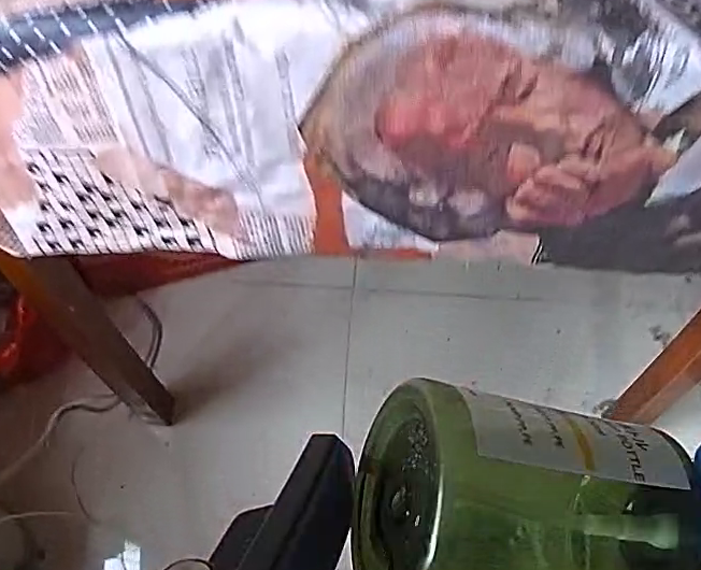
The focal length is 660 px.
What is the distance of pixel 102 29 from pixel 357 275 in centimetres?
78.2

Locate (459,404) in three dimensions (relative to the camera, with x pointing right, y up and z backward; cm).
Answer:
(1.6, -1.8, -10.0)

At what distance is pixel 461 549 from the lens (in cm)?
8.9

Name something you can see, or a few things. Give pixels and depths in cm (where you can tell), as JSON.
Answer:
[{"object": "table", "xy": [417, 19], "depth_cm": 27.7}, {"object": "green glass bottle", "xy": [514, 514]}]

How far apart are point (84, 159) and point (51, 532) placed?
2.320 feet

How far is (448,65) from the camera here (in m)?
0.292

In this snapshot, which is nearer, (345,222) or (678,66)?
(678,66)

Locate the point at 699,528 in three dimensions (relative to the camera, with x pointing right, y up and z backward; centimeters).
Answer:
(5.7, -4.2, -9.5)

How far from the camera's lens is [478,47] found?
282mm

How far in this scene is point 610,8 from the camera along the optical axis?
28.0 cm

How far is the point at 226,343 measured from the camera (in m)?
1.002

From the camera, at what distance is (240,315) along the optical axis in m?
1.024

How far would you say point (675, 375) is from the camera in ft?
2.205

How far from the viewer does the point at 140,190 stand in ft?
1.316

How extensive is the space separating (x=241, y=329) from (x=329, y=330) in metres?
0.137

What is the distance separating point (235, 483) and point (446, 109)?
0.712m

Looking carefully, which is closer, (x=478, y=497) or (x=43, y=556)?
(x=478, y=497)

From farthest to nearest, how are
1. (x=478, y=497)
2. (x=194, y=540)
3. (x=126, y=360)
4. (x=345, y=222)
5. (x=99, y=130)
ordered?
(x=194, y=540) → (x=126, y=360) → (x=345, y=222) → (x=99, y=130) → (x=478, y=497)
